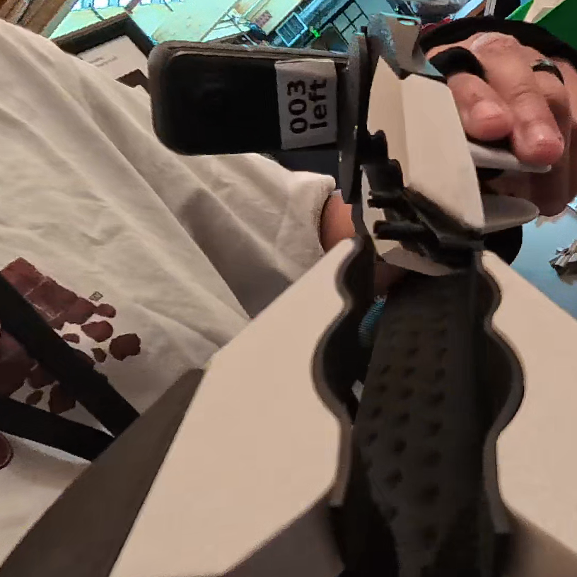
- Report the depth difference of the surface at (445, 479) with respect to the surface at (496, 463). Roughly is fine.
- It's 16 cm deeper.
- Looking at this photo, what's the depth of the surface at (193, 345)? Roughly is fine.
- Looks like 37 cm.
- The surface at (385, 465) is it farther from camera than the surface at (457, 159)?
- Yes
- The surface at (25, 484) or the surface at (179, 435): which one is farther away from the camera?
- Probably the surface at (25, 484).
